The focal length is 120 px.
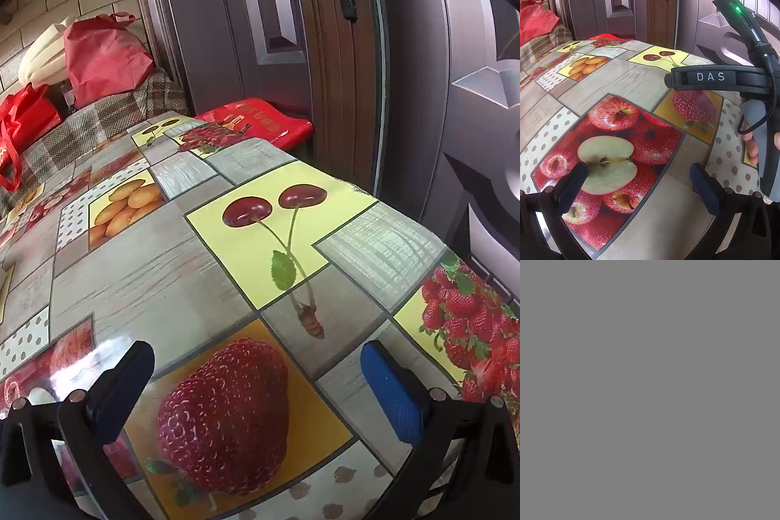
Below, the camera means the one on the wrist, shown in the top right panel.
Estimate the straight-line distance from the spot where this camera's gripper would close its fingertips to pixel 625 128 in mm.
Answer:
40

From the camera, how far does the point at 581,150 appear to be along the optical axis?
0.116 meters

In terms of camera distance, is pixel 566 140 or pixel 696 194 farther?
pixel 566 140

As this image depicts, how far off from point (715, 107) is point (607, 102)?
156 mm

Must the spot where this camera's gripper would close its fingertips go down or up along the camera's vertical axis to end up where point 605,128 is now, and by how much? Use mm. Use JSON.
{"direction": "up", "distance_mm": 37}

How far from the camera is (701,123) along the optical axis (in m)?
0.147

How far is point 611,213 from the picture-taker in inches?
3.38

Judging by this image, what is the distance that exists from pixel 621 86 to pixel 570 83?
111 mm

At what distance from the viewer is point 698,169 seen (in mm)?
93

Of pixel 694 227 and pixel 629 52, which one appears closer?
pixel 694 227

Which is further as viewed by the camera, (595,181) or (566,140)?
(566,140)

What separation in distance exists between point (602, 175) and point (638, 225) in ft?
0.187

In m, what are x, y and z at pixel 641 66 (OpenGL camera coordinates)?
(-0.015, 0.124, -0.217)

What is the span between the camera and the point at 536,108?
151 millimetres

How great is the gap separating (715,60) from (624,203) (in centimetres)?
58.3

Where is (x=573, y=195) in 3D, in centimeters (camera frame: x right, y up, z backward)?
(-5.5, -4.8, -6.8)

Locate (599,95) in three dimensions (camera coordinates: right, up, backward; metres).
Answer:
(-0.074, 0.051, -0.166)

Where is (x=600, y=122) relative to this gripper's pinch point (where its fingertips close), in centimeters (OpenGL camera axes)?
(-4.6, 4.4, -0.8)

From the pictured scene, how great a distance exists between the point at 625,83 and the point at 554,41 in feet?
2.151

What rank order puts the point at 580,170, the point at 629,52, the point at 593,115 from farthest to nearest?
the point at 629,52 → the point at 593,115 → the point at 580,170

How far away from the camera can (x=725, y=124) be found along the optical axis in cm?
14.9

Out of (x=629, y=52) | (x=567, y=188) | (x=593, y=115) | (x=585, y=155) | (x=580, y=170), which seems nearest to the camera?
(x=567, y=188)

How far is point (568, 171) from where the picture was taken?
10.1 cm

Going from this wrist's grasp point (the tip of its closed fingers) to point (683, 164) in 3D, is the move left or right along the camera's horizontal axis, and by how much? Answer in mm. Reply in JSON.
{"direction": "right", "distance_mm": 47}

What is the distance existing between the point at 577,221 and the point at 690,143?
0.461 ft

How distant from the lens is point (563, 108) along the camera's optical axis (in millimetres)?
152

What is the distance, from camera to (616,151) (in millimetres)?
119
